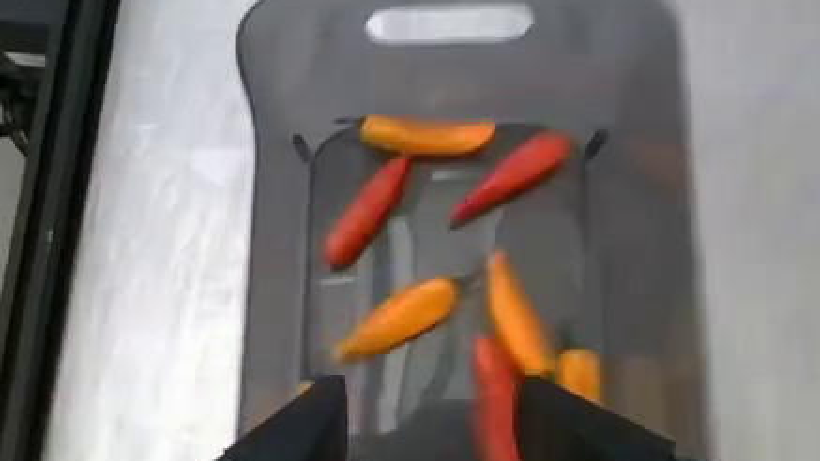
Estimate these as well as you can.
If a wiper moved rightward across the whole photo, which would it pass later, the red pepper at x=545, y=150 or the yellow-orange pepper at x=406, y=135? The red pepper.
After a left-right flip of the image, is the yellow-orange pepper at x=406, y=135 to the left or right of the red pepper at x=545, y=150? Right.
